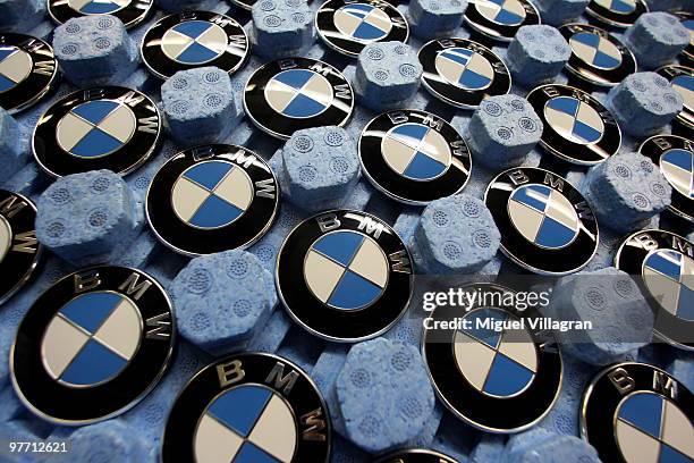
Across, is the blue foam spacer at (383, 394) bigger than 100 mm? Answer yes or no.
no

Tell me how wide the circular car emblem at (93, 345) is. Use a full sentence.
From the image, the width of the circular car emblem at (93, 345) is estimated at 81 mm.

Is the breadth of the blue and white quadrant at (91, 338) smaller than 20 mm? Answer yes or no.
no

